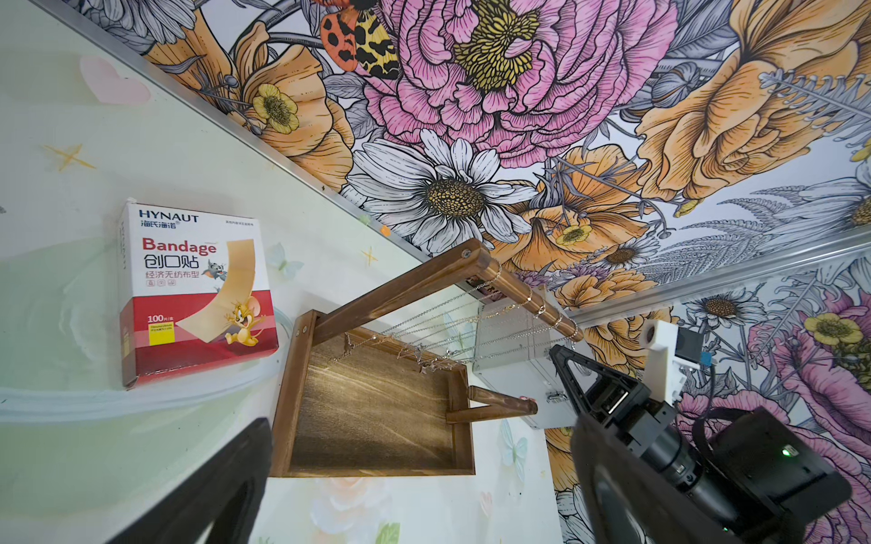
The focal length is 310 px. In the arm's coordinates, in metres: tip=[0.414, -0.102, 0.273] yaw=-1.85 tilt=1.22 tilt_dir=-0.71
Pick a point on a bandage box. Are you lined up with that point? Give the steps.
Bandage box: pixel (198, 316)
Going straight down, the gripper lands at: (177, 454)
Offset right in the image ≈ -0.029 m, after correcting for the viewing angle (in raw pixels, the point is right of the landing spot)
Offset up in the image ≈ 0.093 m
Image right, in the arm's axes = (cos(yaw), sin(yaw)) = (cos(-1.85), sin(-1.85)) = (-0.276, -0.961)
Image up, in the arm's axes = (-sin(yaw), cos(yaw)) = (0.961, -0.276)
Move = offset right × image right + offset up × image up = -0.029 × (-0.276, -0.961) + 0.093 × (0.961, -0.276) = (0.097, 0.002) m
New position = tip + move = (0.414, -0.102) + (0.097, 0.002) = (0.511, -0.100) m
Length of the move = √(0.097² + 0.002²) = 0.097 m
Lined up (within 0.02 m)? 0.097 ≥ 0.02, so no
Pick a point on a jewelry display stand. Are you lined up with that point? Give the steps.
Jewelry display stand: pixel (373, 412)
Going straight down, the gripper lands at: (177, 454)
Offset right in the image ≈ 0.199 m
Offset up in the image ≈ 0.047 m
Image right, in the arm's axes = (cos(yaw), sin(yaw)) = (cos(-1.85), sin(-1.85)) = (-0.276, -0.961)
Image up, in the arm's axes = (-sin(yaw), cos(yaw)) = (0.961, -0.276)
Move = offset right × image right + offset up × image up = 0.199 × (-0.276, -0.961) + 0.047 × (0.961, -0.276) = (-0.010, -0.204) m
New position = tip + move = (0.414, -0.102) + (-0.010, -0.204) = (0.404, -0.306) m
Length of the move = √((-0.010)² + (-0.204)²) = 0.204 m
Lined up (within 0.02 m)? 0.204 ≥ 0.02, so no
